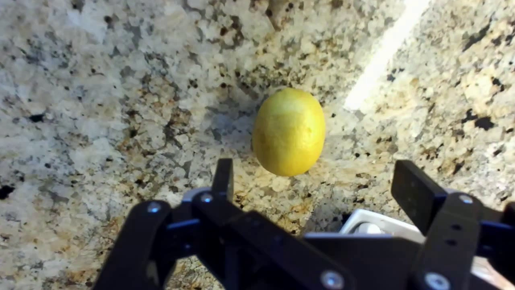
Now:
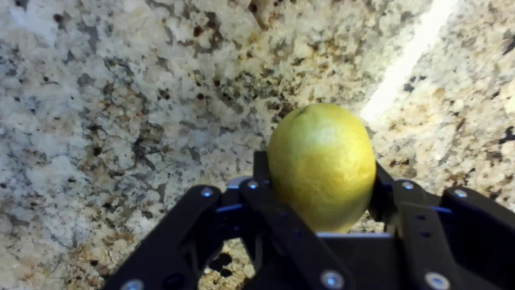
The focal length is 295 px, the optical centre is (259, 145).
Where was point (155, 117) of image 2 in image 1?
[185, 103]
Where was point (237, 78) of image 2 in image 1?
[254, 70]
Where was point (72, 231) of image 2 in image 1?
[107, 206]
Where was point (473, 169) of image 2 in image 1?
[442, 144]
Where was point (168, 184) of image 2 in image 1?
[193, 162]
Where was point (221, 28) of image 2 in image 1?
[243, 29]
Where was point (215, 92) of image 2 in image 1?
[236, 82]
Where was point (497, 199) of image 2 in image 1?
[461, 169]
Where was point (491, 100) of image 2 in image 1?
[454, 88]
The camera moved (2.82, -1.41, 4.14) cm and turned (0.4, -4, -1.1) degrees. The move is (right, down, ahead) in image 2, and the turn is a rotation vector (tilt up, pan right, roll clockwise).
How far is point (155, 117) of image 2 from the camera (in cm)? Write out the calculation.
In image 1: (185, 103)
Lens distortion: small
Without the rotation = (185, 103) rotated by (-0.4, 4, 1.1) degrees = (207, 105)
Shift in x = 207 - 155 = 52 px
Pixels from centre = 207 - 259 = -52 px
Depth = (focal length × move right - pixels from centre × move ahead) / shift = (295 × 2.82 - (-52) × 4.14) / 52 = (831.9 - (-215.28)) / 52 = 1047.18 / 52 = 20.1 cm
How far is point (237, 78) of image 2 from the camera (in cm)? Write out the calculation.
In image 1: (254, 70)
Lens distortion: small
Without the rotation = (254, 70) rotated by (-0.4, 4, 1.1) degrees = (276, 72)
Shift in x = 276 - 237 = 39 px
Pixels from centre = 276 - 259 = 17 px
Depth = (focal length × move right - pixels from centre × move ahead) / shift = (295 × 2.82 - 17 × 4.14) / 39 = (831.9 - 70.38) / 39 = 761.52 / 39 = 19.5 cm
